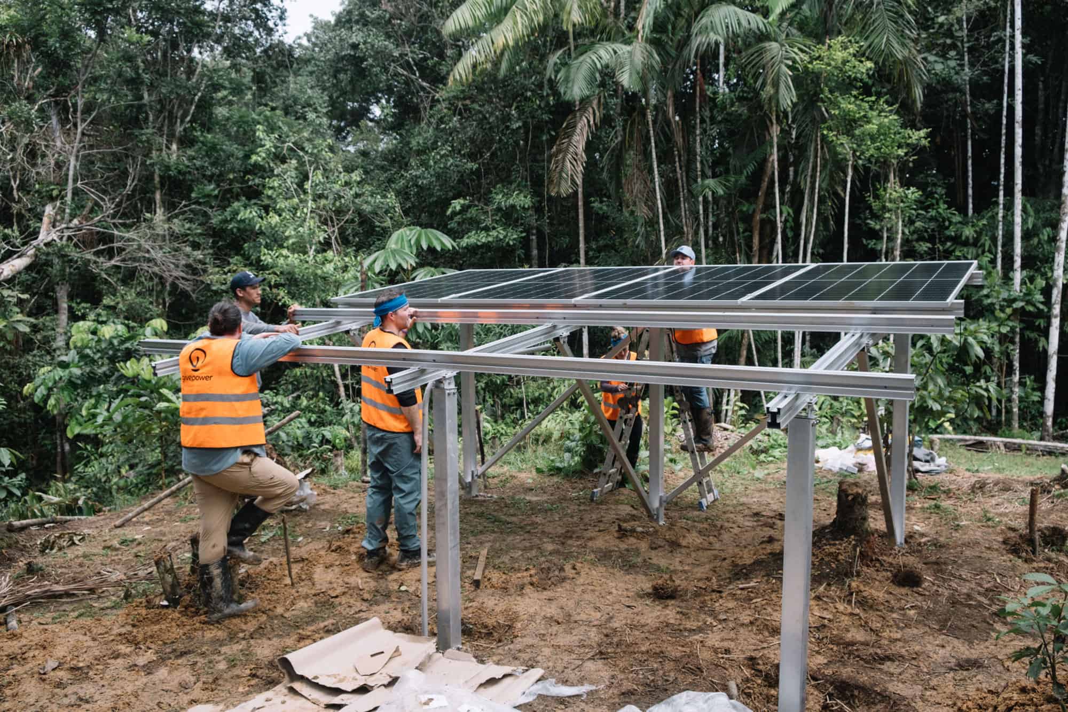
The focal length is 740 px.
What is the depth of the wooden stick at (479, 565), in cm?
578.1
